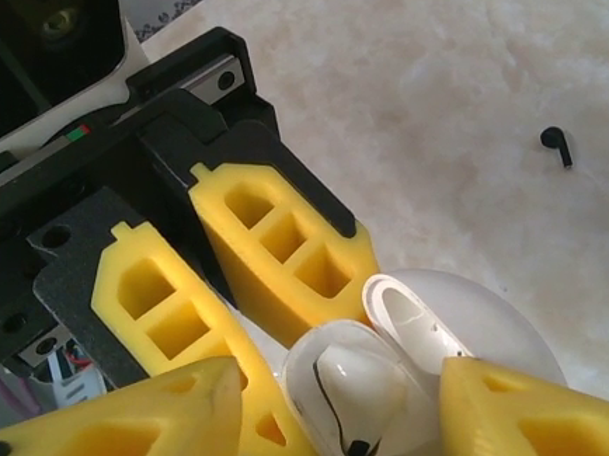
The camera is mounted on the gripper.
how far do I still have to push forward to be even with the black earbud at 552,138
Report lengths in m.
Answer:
roughly 0.300 m
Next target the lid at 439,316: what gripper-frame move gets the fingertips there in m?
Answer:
right by 0.016 m / up by 0.012 m / forward by 0.003 m
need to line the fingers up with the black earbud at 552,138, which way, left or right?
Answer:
right
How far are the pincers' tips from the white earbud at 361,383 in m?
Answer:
roughly 0.004 m
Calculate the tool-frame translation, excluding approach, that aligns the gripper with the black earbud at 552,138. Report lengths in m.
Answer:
right by 0.155 m / down by 0.076 m
